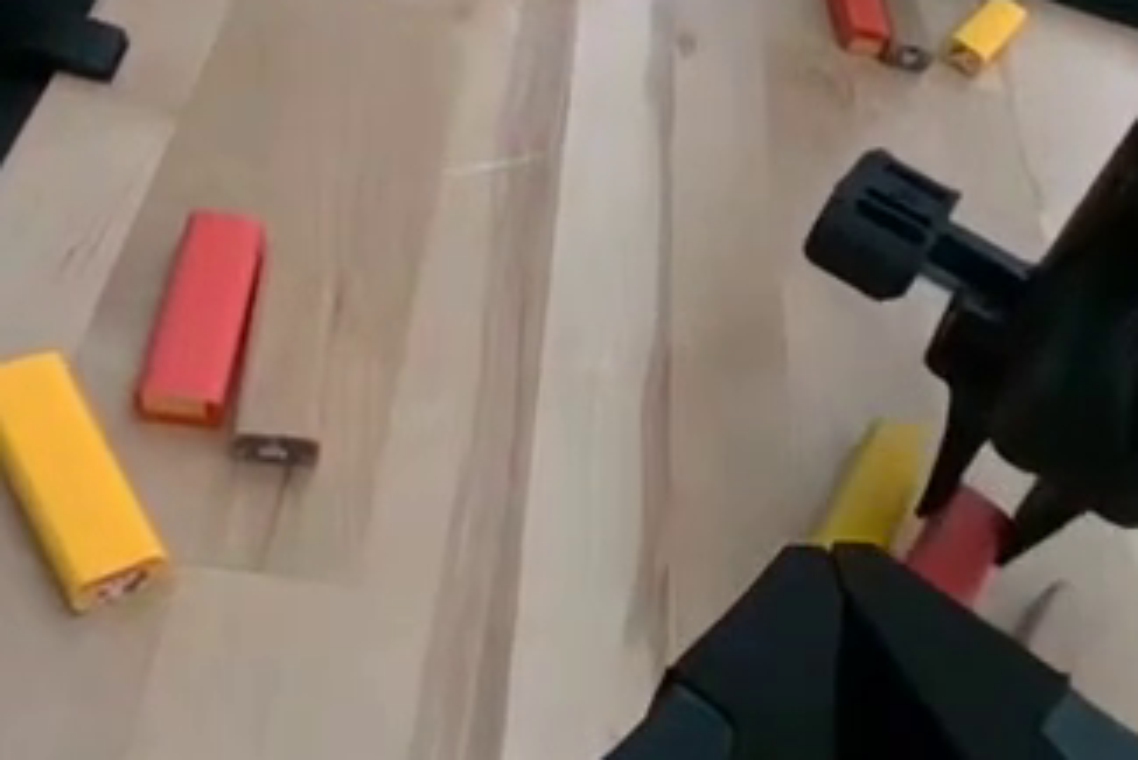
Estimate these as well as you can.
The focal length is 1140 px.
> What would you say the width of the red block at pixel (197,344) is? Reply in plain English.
My estimate is 24 mm.
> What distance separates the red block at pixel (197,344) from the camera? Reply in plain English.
336 mm.
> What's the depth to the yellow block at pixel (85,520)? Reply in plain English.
Its depth is about 293 mm.
